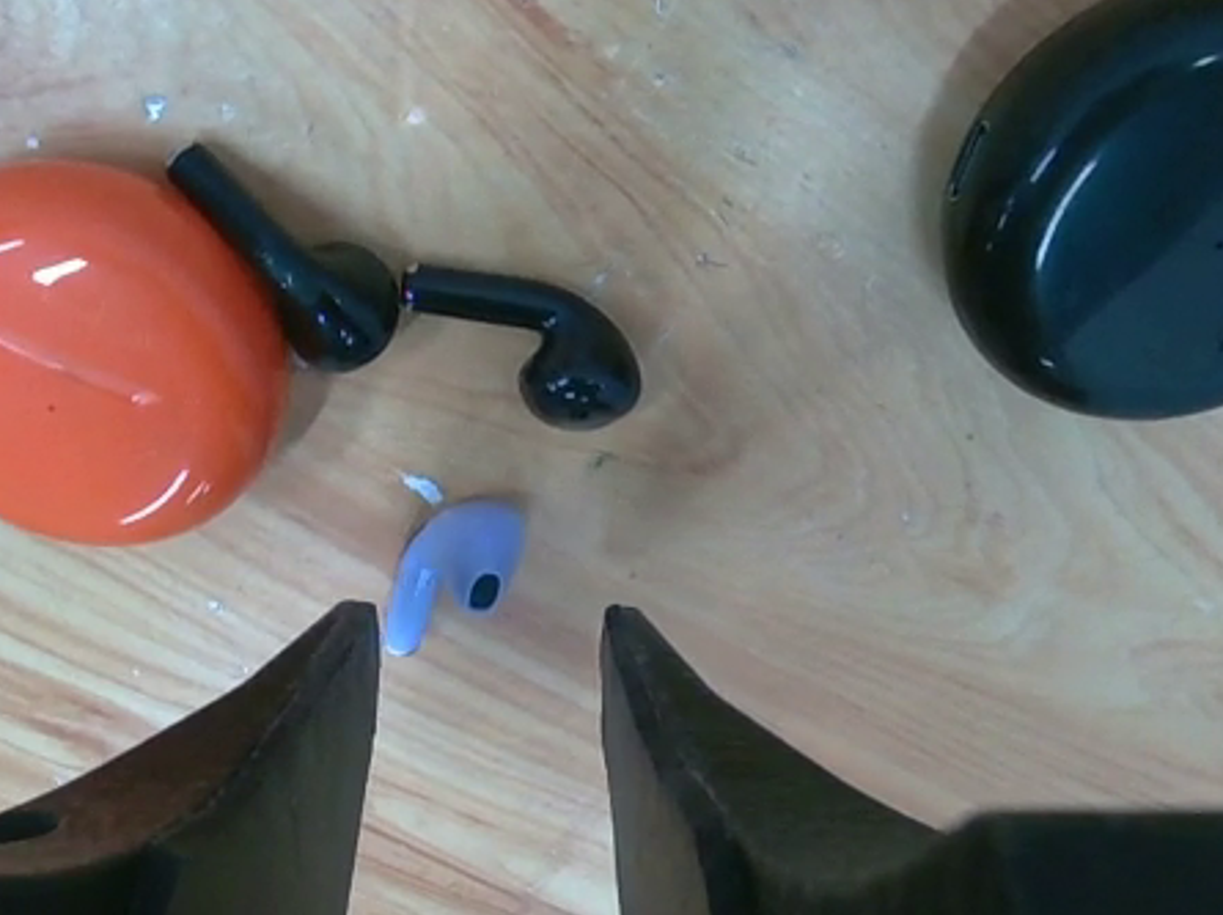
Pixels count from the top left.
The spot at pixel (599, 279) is 0.0 centimeters above the tabletop.
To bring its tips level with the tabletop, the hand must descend 1.6 centimeters.
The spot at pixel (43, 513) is 2.1 centimeters above the tabletop.
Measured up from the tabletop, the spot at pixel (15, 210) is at 1.7 centimeters.
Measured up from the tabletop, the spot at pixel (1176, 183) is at 1.9 centimeters.
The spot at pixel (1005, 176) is 1.5 centimeters above the tabletop.
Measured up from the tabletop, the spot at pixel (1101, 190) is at 1.9 centimeters.
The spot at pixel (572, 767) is 0.0 centimeters above the tabletop.
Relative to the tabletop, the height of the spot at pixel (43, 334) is 2.0 centimeters.
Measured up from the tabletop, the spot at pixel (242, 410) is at 1.8 centimeters.
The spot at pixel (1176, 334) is 1.9 centimeters above the tabletop.
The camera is 12.9 centimeters above the tabletop.
